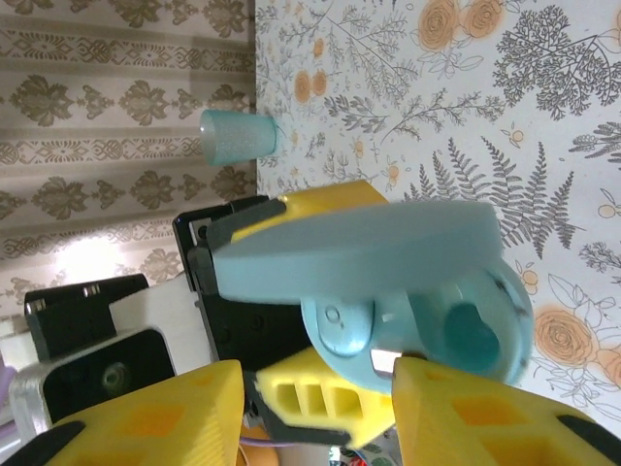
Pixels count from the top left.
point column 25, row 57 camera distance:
505 mm
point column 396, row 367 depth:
88 mm
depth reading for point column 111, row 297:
138 mm
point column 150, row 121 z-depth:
610 mm
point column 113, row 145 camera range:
592 mm
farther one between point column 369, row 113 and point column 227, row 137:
point column 227, row 137
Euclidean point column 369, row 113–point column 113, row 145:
426 mm
